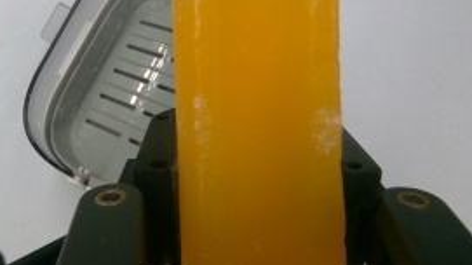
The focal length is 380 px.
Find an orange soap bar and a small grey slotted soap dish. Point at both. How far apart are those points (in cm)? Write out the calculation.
Orange soap bar: pixel (258, 168), depth ≈ 7.7 cm
Small grey slotted soap dish: pixel (100, 98), depth ≈ 20.2 cm
Gap in the image plane ≈ 7.7 cm
Depth gap = 20.2 - 7.7 = 12.5 cm
Straight-line distance = √(gap in the image plane² + depth gap²) = √(7.7² + 12.5²) = 14.7 cm
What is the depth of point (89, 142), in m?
0.195
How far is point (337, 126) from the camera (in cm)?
7.9
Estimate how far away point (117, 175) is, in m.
0.184
